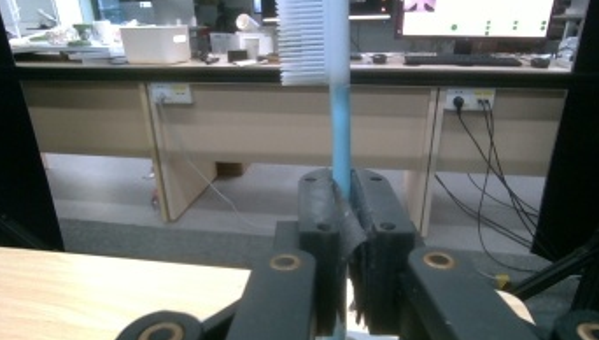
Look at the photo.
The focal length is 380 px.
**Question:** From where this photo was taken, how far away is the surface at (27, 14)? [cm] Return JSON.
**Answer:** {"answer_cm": 418.1}

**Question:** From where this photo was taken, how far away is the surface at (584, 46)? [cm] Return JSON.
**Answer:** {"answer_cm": 97.2}

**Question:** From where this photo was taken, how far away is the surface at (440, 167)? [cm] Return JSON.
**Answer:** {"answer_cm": 154.0}

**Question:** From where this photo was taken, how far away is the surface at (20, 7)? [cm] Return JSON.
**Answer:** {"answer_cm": 416.2}

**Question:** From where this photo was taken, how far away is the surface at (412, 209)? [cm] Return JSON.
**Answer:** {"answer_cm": 170.9}

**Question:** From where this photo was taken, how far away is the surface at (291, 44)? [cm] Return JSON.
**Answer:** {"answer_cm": 9.3}

